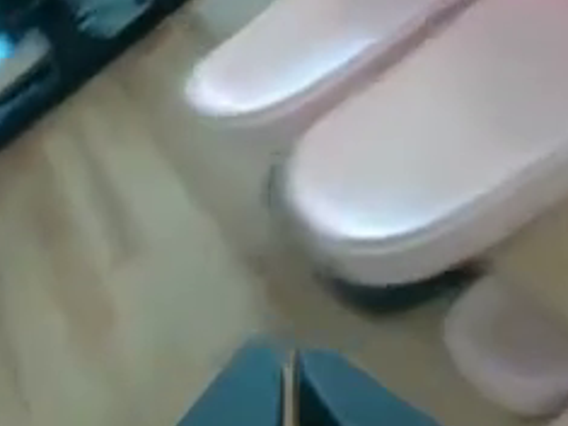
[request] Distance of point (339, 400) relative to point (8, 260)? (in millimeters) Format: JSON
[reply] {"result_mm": 612}
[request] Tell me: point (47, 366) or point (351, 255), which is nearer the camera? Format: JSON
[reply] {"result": "point (351, 255)"}
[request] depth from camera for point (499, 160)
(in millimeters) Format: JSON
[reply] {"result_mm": 269}
